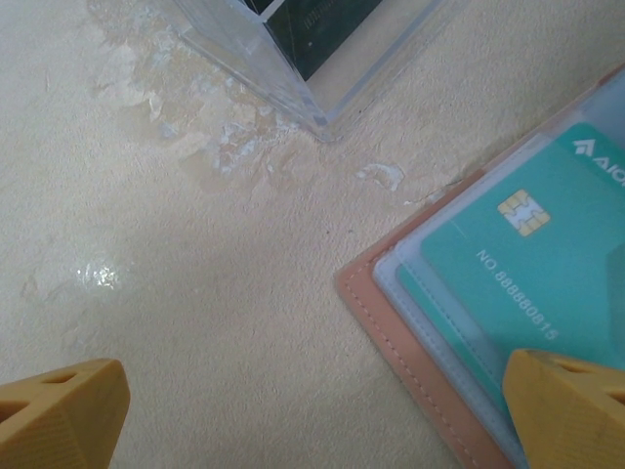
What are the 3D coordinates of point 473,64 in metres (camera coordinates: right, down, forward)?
(0.058, -0.059, 0.132)

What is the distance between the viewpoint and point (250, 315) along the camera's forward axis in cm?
12.6

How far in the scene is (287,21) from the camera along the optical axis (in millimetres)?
111

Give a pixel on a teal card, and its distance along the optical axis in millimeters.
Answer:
[527,245], 100 millimeters

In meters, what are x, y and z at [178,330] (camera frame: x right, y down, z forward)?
(-0.045, 0.034, 0.131)

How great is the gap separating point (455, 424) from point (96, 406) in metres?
0.090

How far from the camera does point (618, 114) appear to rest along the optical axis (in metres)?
0.103

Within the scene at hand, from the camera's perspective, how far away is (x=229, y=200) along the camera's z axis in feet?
0.461

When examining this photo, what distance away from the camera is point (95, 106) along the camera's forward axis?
0.562ft

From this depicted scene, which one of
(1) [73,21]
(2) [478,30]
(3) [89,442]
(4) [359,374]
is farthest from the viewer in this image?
(1) [73,21]

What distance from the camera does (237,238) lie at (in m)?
0.135

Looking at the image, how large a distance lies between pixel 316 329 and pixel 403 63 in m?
0.099

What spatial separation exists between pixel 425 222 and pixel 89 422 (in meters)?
0.100

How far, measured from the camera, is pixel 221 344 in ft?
0.413

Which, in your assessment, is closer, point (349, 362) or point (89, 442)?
point (89, 442)

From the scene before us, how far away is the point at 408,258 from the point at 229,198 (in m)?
0.068

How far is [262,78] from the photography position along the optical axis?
0.480 ft

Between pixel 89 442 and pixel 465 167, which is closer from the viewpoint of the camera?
pixel 89 442
